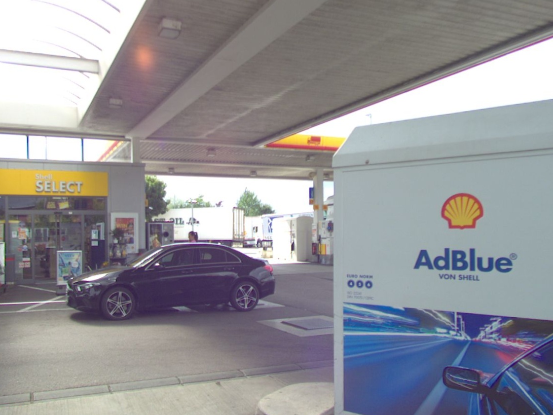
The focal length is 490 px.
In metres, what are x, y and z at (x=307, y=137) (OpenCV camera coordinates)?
(1.19, -2.79, 20.74)

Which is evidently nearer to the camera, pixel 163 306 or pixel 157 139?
pixel 163 306

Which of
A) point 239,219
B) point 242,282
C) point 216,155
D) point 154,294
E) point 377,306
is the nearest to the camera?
point 154,294

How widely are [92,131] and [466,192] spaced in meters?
14.9

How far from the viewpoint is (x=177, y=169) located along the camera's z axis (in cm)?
2611

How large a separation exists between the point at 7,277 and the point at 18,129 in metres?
4.74

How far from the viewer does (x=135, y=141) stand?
17011mm

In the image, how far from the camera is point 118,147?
18391 mm

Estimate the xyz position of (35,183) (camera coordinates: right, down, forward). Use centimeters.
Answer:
(-783, -77, 1514)

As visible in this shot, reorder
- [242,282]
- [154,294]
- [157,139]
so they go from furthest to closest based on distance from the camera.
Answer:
[157,139], [242,282], [154,294]

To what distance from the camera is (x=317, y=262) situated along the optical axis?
26556 mm

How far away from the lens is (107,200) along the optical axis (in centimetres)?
1632

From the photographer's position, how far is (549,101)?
321cm

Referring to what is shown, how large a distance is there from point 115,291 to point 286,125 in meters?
9.24

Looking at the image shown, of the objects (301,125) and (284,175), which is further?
(284,175)

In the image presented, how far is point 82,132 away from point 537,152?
608 inches

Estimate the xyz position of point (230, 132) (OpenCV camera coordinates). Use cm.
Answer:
(-163, -252, 1714)

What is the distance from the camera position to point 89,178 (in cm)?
1599

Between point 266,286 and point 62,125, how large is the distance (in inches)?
359

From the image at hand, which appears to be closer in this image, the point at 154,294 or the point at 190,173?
the point at 154,294

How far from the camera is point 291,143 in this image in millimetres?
20446

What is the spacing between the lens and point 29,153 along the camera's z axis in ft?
51.2

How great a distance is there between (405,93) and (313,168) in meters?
22.9
